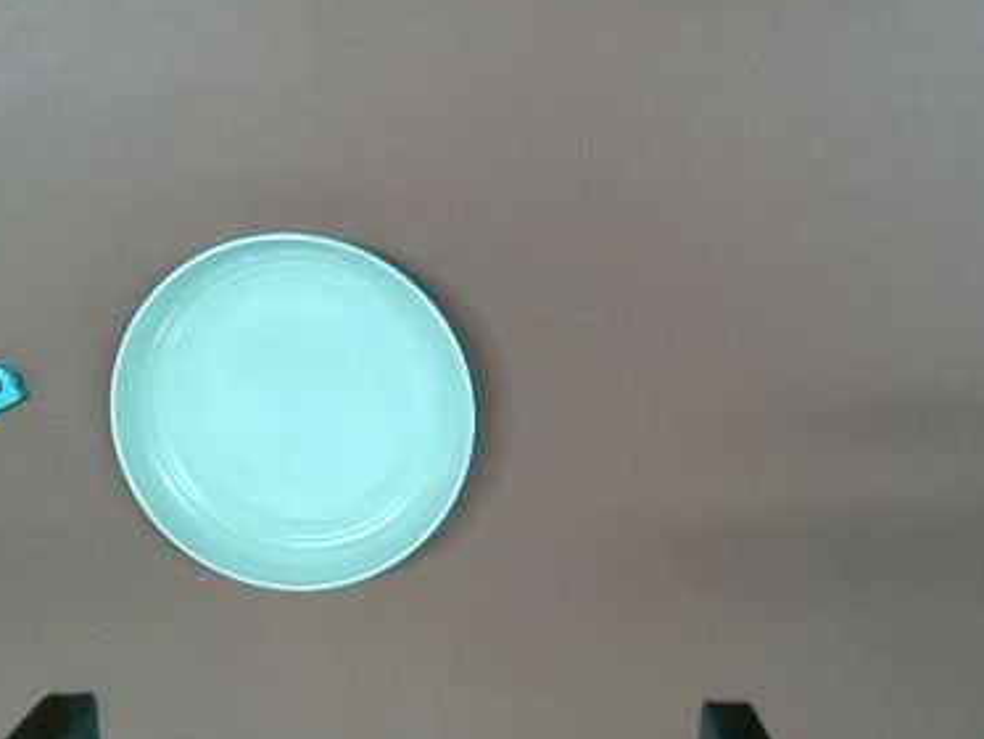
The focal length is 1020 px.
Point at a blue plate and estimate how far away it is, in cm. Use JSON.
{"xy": [291, 381], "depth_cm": 57.2}
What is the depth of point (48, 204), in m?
0.561
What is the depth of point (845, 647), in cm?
59.8
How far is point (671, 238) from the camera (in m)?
0.556
